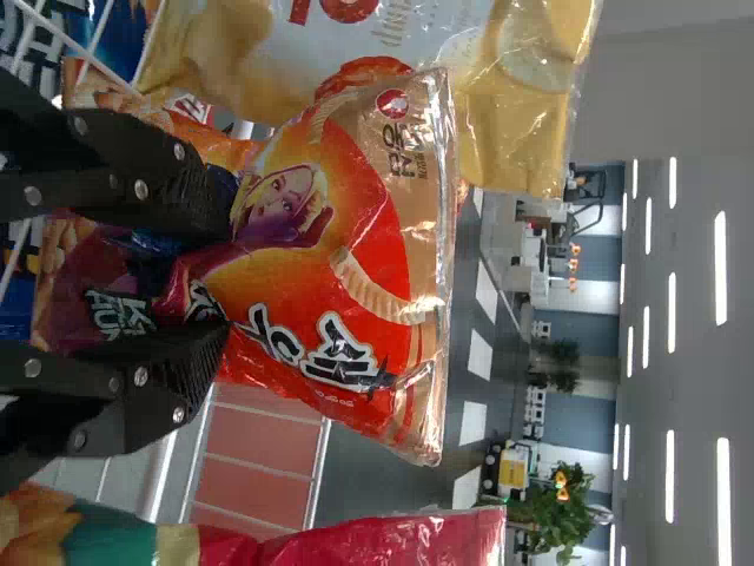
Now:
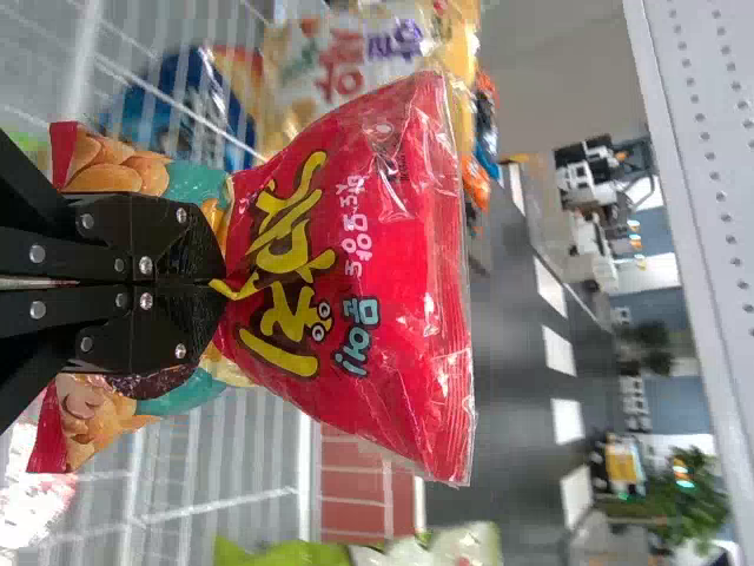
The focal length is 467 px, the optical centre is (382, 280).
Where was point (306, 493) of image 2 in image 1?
out of view
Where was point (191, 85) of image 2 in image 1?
out of view
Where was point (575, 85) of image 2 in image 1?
hidden
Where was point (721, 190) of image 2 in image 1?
out of view
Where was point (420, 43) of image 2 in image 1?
out of view
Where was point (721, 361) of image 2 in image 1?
out of view
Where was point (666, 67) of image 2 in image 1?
out of view
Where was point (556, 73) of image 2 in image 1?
hidden
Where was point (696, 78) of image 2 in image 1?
out of view
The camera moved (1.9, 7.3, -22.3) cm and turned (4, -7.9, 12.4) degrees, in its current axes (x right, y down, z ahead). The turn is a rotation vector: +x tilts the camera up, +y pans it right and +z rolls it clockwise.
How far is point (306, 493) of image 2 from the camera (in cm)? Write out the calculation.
In image 1: out of view, so can't triangulate
Depth by eye ≈ 44.3 cm
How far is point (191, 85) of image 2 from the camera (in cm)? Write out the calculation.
In image 1: out of view, so can't triangulate
Depth by eye ≈ 48.5 cm
